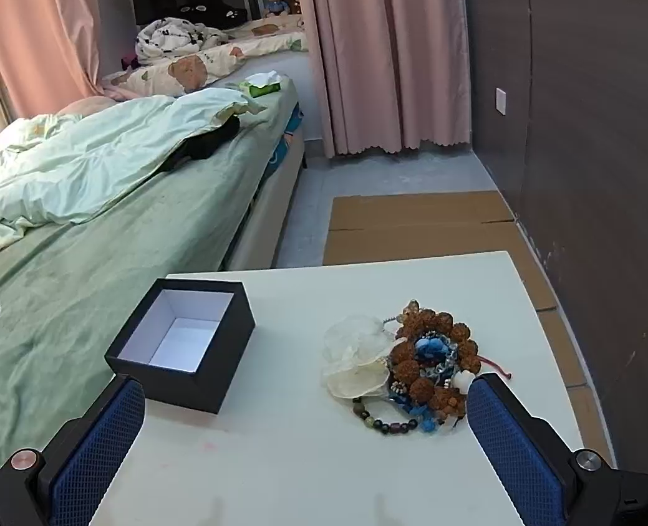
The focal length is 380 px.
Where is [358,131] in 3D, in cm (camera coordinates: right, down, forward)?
(16.2, -60.6, 169.6)

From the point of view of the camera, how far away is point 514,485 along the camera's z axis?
7.2 centimetres

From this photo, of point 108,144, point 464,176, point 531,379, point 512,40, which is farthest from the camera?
point 464,176

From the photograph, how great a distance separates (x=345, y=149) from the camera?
5.719ft

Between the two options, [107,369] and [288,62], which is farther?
[288,62]

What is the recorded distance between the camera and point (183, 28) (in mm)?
1759

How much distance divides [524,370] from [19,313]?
0.67m

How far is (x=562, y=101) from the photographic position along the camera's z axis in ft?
2.54

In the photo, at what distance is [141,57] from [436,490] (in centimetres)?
224.8

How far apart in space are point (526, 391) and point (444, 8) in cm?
158.9

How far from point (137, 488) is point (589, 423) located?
818mm

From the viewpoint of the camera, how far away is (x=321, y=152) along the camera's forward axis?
1.81 m

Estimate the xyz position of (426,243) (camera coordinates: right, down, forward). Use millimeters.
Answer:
(330, -64, 1213)

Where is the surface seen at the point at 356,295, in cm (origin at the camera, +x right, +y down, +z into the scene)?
(3.5, 3.5, 41.5)

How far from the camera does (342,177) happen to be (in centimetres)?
168.5

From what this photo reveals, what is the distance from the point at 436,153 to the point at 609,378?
1.39 metres

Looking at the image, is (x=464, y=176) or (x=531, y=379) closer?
(x=531, y=379)

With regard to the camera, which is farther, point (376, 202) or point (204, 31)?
point (204, 31)

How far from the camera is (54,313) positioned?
44.9cm

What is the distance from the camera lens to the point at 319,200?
154.0 cm

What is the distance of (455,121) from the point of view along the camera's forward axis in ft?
5.34

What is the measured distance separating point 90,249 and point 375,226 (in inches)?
37.50

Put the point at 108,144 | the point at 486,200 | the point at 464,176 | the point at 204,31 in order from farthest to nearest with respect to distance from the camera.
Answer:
the point at 204,31, the point at 464,176, the point at 486,200, the point at 108,144
